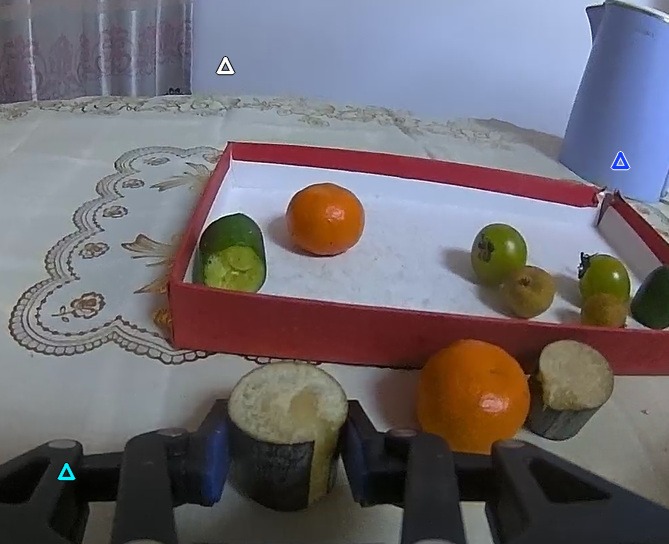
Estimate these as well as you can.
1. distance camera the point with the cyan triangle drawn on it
~3.0 inches.
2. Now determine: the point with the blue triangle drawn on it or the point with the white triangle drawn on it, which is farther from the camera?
The point with the white triangle drawn on it.
